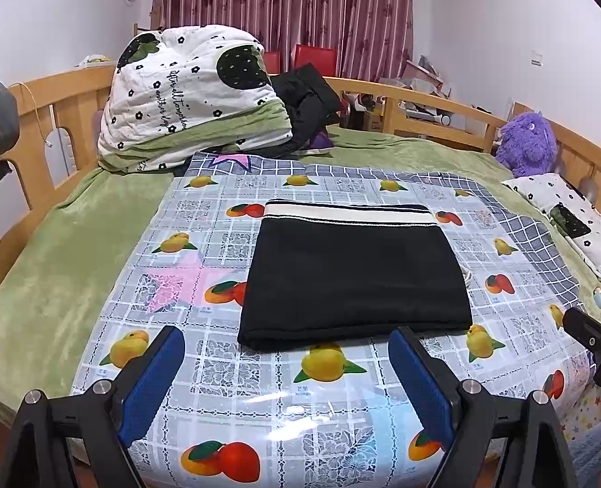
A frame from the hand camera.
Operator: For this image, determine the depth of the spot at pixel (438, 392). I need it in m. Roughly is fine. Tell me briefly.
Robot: Depth: 0.07m.
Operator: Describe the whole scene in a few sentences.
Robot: A folded black cloth item with a pale stripe along its top edge lies on a shiny fruit-print cover spread over a green-covered bed with a wooden frame. Behind it are a bundled white, green and black quilt and a dark pile of fabric, with a fuzzy purple object and a patterned pillow to the right. Black gripper jaws with blue pads reach in from the bottom, and a patterned reddish-purple curtain hangs at the back.
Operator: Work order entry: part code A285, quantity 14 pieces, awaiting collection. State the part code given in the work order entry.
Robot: The part code is A285.
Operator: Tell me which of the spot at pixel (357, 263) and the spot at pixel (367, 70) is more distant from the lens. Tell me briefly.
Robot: The spot at pixel (367, 70) is the more distant one.
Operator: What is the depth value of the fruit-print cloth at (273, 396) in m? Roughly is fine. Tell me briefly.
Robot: Roughly 0.27m.
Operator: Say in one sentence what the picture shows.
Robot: The picture shows a gripper in front of a folded black cloth item lying on a fruit-patterned cover on a bed.
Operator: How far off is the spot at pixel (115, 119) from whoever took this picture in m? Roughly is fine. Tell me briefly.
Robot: 0.68m.
